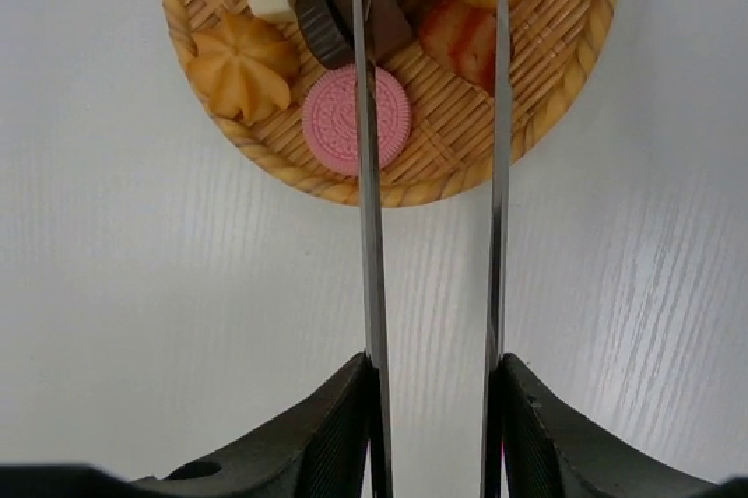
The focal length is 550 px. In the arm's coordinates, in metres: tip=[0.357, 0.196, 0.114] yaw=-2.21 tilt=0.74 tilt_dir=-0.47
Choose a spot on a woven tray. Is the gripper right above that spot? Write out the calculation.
Woven tray: pixel (564, 18)
Where the gripper would land: (470, 299)
Offset right in the picture: about 0.036 m
Offset up in the picture: about 0.109 m
Picture right, in the arm's axes = (cos(yaw), sin(yaw)) = (cos(-2.21), sin(-2.21)) = (-0.597, -0.803)
Picture up, in the arm's axes = (-sin(yaw), cos(yaw)) = (0.803, -0.597)
Move = offset right * picture right + offset up * picture up = 0.036 * (-0.597, -0.803) + 0.109 * (0.803, -0.597) = (0.066, -0.094) m
Goal = tip + move = (0.357, 0.196) + (0.066, -0.094) = (0.423, 0.102) m
Distance to move = sqrt(0.066^2 + (-0.094)^2) = 0.115 m
Lined up (within 0.02 m)? 0.115 >= 0.02, so no
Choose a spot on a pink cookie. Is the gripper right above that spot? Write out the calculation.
Pink cookie: pixel (327, 114)
Where the gripper would land: (470, 299)
Offset right in the picture: about -0.054 m
Offset up in the picture: about 0.077 m
Picture right, in the arm's axes = (cos(yaw), sin(yaw)) = (cos(-2.21), sin(-2.21)) = (-0.597, -0.803)
Picture up, in the arm's axes = (-sin(yaw), cos(yaw)) = (0.803, -0.597)
Move = offset right * picture right + offset up * picture up = -0.054 * (-0.597, -0.803) + 0.077 * (0.803, -0.597) = (0.094, -0.003) m
Goal = tip + move = (0.357, 0.196) + (0.094, -0.003) = (0.451, 0.193) m
Distance to move = sqrt(0.094^2 + (-0.003)^2) = 0.094 m
Lined up (within 0.02 m)? 0.094 >= 0.02, so no
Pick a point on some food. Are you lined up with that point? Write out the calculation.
Food: pixel (243, 65)
Where the gripper would land: (470, 299)
Offset right in the picture: about -0.085 m
Offset up in the picture: about 0.094 m
Picture right, in the arm's axes = (cos(yaw), sin(yaw)) = (cos(-2.21), sin(-2.21)) = (-0.597, -0.803)
Picture up, in the arm's axes = (-sin(yaw), cos(yaw)) = (0.803, -0.597)
Move = offset right * picture right + offset up * picture up = -0.085 * (-0.597, -0.803) + 0.094 * (0.803, -0.597) = (0.126, 0.012) m
Goal = tip + move = (0.357, 0.196) + (0.126, 0.012) = (0.483, 0.208) m
Distance to move = sqrt(0.126^2 + 0.012^2) = 0.127 m
Lined up (within 0.02 m)? 0.127 >= 0.02, so no
